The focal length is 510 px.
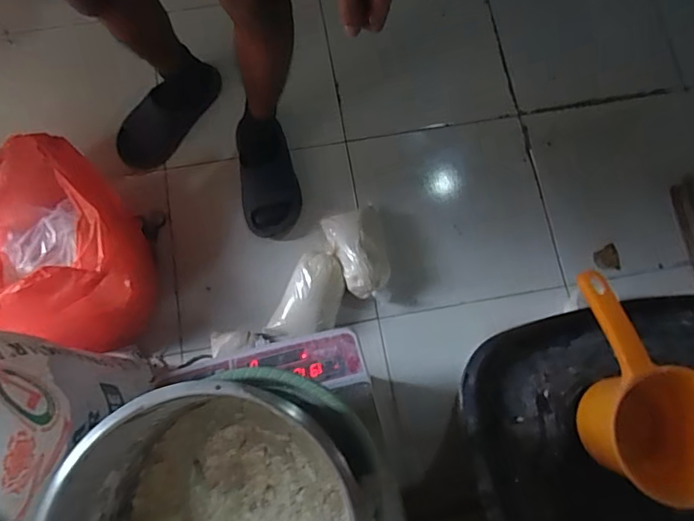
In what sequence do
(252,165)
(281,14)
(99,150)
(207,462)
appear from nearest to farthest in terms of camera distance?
(207,462), (281,14), (252,165), (99,150)

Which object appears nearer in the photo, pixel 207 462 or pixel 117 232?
pixel 207 462

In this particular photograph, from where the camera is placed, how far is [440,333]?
1065mm

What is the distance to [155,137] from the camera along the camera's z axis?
1028 mm

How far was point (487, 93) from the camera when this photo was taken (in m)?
1.178

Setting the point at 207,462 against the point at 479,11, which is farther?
the point at 479,11

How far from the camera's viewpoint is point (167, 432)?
1.942 feet

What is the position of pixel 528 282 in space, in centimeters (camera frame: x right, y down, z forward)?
(38.1, 4.5, 107.0)

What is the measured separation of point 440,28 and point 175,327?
0.919 m

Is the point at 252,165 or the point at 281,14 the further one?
the point at 252,165

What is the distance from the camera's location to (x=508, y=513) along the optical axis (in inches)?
24.12

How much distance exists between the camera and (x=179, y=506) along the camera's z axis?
0.568 metres

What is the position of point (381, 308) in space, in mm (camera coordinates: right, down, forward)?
(69, 94, 1032)

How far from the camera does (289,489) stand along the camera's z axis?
0.542 meters

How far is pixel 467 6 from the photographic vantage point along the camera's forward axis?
4.007 feet

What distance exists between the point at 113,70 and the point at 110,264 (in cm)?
56.3

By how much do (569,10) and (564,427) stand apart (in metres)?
1.621

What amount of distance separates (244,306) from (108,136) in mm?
552

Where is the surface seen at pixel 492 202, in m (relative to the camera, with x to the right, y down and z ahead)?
(0.327, -0.130, 1.140)

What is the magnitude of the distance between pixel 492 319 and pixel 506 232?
0.197 meters

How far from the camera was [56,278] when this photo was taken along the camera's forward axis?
2.814 feet

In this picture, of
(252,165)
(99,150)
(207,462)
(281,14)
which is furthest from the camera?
(99,150)

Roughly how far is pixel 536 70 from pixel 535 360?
1.468 m
